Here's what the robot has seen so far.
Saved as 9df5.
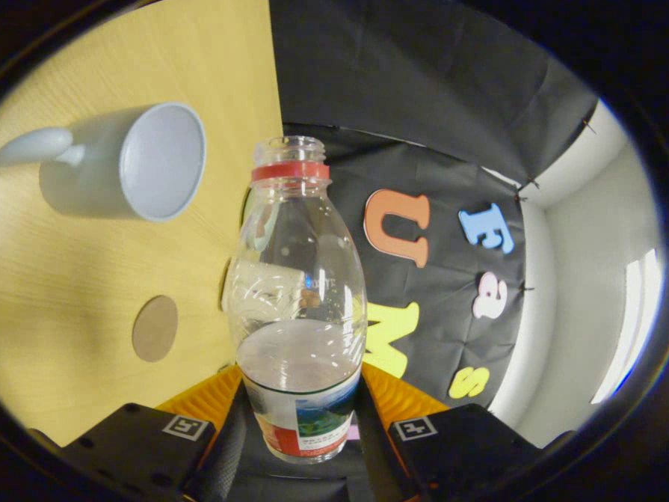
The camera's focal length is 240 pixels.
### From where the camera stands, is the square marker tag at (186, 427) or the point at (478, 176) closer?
The square marker tag at (186, 427) is closest.

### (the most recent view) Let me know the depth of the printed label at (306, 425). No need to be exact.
88 mm or so.

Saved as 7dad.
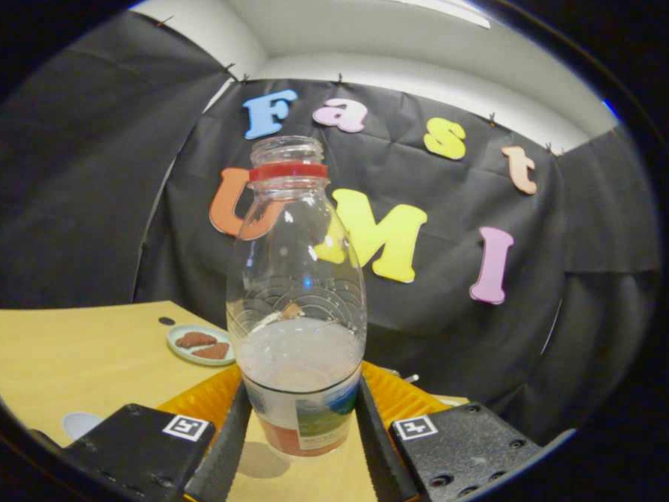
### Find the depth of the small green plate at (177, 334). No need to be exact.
Roughly 535 mm from the viewpoint.

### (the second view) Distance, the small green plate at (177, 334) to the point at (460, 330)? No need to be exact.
Approximately 870 mm.

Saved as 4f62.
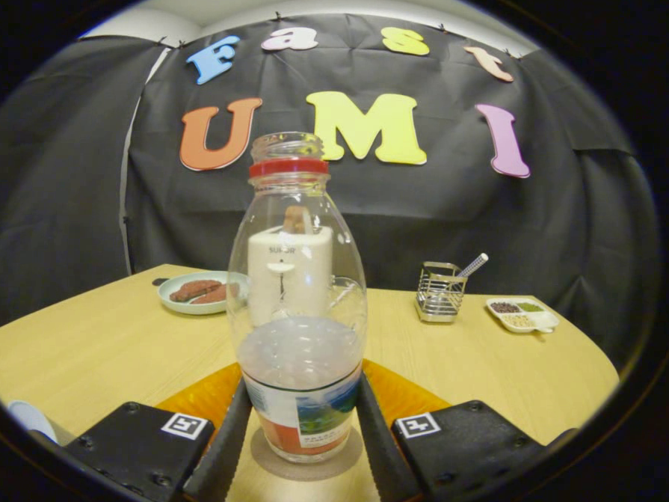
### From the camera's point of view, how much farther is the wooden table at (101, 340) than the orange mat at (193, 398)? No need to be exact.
150 mm farther.

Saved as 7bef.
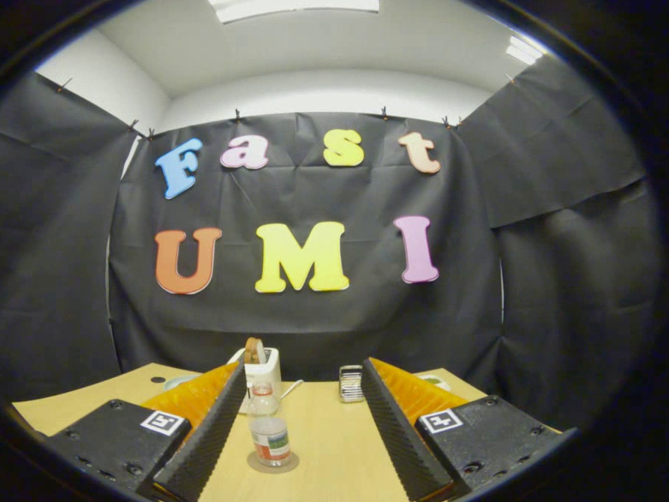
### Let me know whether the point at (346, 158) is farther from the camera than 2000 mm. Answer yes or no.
No

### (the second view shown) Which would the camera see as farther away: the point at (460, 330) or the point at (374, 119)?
It's the point at (374, 119).

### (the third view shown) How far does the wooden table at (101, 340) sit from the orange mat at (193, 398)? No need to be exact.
Close to 351 mm.

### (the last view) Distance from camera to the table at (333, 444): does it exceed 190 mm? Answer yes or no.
Yes

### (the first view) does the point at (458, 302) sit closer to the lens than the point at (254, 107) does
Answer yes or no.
No

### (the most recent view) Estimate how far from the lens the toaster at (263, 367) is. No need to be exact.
About 500 mm.

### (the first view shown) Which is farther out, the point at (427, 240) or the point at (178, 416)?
I'd go with the point at (427, 240).

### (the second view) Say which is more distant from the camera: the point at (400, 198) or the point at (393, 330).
The point at (400, 198) is the farther one.

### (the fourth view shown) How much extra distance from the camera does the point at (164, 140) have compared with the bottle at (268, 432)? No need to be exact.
814 mm behind.

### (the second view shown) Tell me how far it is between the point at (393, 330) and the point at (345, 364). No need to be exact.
Estimated: 678 mm.

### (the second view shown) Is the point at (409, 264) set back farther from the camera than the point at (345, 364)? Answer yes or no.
Yes

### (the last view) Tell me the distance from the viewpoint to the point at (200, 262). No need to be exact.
Somewhere near 874 mm.

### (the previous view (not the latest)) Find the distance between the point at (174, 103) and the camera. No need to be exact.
Looks like 678 mm.

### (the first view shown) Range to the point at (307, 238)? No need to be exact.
I'd estimate 90 mm.

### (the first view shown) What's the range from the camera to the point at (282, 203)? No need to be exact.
Roughly 92 mm from the viewpoint.

